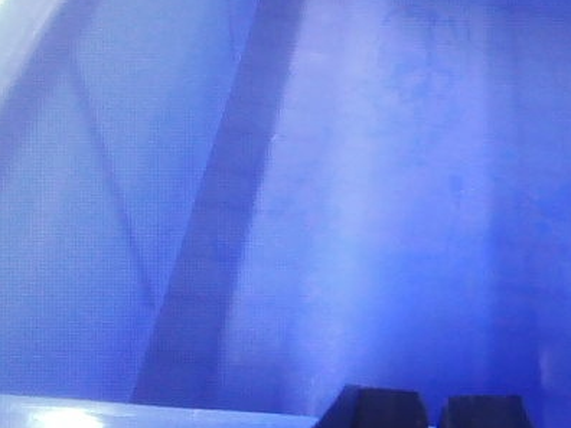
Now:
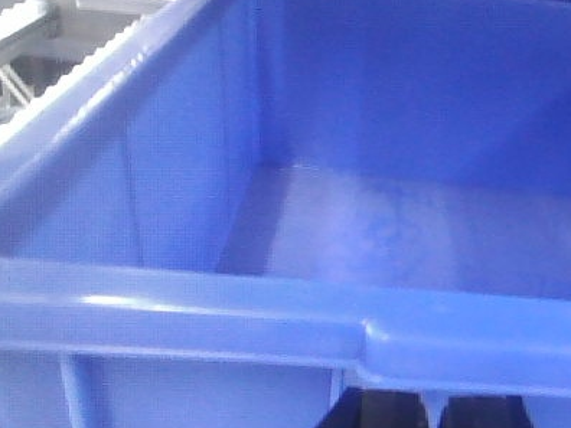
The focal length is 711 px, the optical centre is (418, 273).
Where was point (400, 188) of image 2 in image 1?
[435, 11]
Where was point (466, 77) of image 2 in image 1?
out of view
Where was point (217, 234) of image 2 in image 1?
[217, 87]
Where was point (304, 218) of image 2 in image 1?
[321, 55]
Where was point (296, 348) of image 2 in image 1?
out of view
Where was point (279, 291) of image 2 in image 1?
out of view
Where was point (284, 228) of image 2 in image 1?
[297, 70]
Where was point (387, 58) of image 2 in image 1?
out of view
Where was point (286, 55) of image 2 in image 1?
out of view
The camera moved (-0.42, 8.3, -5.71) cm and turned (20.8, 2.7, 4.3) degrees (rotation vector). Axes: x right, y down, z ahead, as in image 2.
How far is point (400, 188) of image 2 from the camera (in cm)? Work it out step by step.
In image 1: (435, 11)
Lens distortion: small
Corrected for the turn = (435, 11) rotated by (-20.8, -2.7, -4.3) degrees = (392, 281)
Parallax in y = 281 − 188 = 93 px
Pixels from centre = 281 − 273 = 8 px
Depth = (focal length × move down − pixels from centre × move ahead) ÷ parallax = (711 × 8.3 − 8 × (-5.71)) ÷ 93 = (5901.3 − (-45.68)) ÷ 93 = 5946.98 ÷ 93 = 63.9 cm
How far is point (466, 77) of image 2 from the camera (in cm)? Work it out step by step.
In image 1: out of view, so can't triangulate
Depth ≈ 60.3 cm
